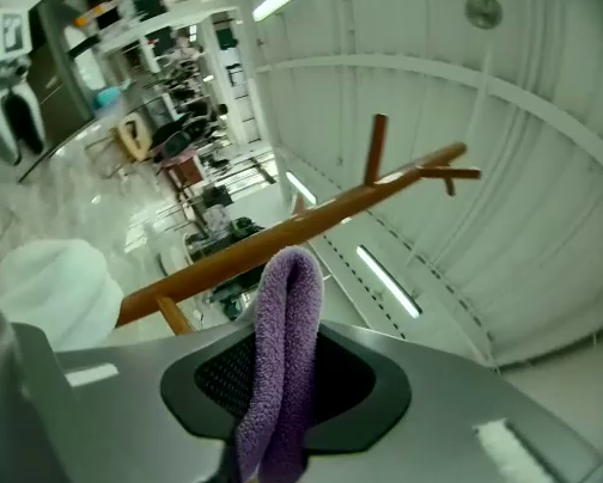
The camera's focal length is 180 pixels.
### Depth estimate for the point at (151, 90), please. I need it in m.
2.319

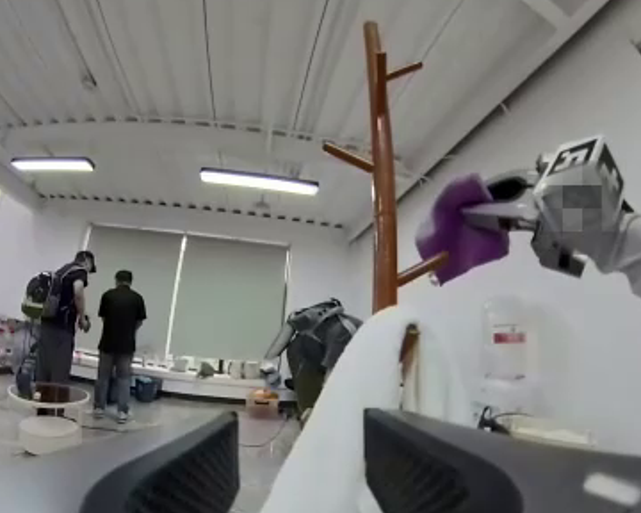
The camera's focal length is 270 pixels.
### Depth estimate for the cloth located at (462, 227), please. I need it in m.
0.364

